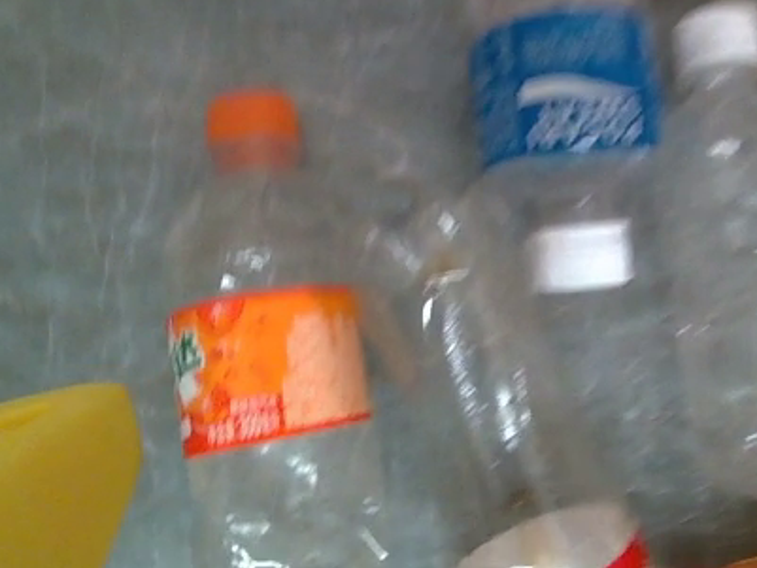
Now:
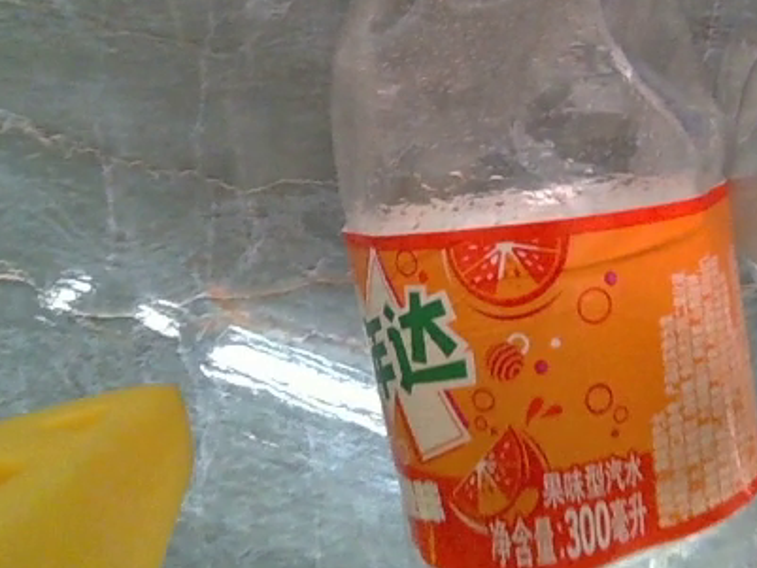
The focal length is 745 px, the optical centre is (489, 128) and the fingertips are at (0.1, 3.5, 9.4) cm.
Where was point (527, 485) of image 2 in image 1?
[223, 406]
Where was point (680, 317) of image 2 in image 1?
[298, 334]
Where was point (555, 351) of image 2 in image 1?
[237, 350]
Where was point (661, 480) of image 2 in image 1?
[287, 405]
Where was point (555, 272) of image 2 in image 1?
[238, 315]
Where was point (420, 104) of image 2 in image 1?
[196, 253]
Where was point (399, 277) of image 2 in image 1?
[179, 326]
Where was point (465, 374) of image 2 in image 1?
[200, 363]
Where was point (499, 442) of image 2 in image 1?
[212, 390]
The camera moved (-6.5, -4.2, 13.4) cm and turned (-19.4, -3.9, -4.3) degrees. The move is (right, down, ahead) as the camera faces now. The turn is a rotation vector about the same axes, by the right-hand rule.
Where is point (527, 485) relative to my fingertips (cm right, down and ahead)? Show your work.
In image 1: (223, 406)
Lens distortion: small
Corrected for the turn = (223, 406) rotated by (19.4, 3.9, 4.3) degrees = (284, 122)
Parallax in y = 122 − 485 = -363 px
Pixels from centre = 122 − 128 = -6 px
Depth = (focal length × move down − pixels from centre × move ahead) / parallax = (745 × (-4.2) − (-6) × 13.4) / (-363) = (-3129 − (-80.4)) / (-363) = -3048.6 / (-363) = 8.4 cm
Right of the camera = (x − centre x) × depth / focal length = (527 − 489) × 8.4 / 745 = 0.4 cm
Down from the camera = (y − centre y) × depth / focal length = (485 − 128) × 8.4 / 745 = 4.0 cm
Offset = (right, down, depth) − fingertips = (0.4, 4.0, 8.4) − (0.1, 3.5, 9.4) = (0.3, 0.5, -1.0) cm
Would the fingertips close on that exact spot? yes
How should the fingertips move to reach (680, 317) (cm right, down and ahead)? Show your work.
In image 1: (298, 334)
Lens distortion: small
Corrected for the turn = (298, 334) rotated by (19.4, 3.9, 4.3) degrees = (352, 63)
Parallax in x = 352 − 680 = -328 px
Pixels from centre = 352 − 489 = -137 px
Depth = (focal length × move right − pixels from centre × move ahead) / parallax = (745 × (-6.5) − (-137) × 13.4) / (-328) = (-4842.5 − (-1835.8)) / (-328) = -3006.7 / (-328) = 9.2 cm
Right of the camera = (x − centre x) × depth / focal length = (680 − 489) × 9.2 / 745 = 2.4 cm
Down from the camera = (y − centre y) × depth / focal length = (317 − 128) × 9.2 / 745 = 2.3 cm
Offset = (right, down, depth) − fingertips = (2.4, 2.3, 9.2) − (0.1, 3.5, 9.4) = (2.3, -1.2, -0.2) cm
Would the fingertips close on that exact spot? maybe
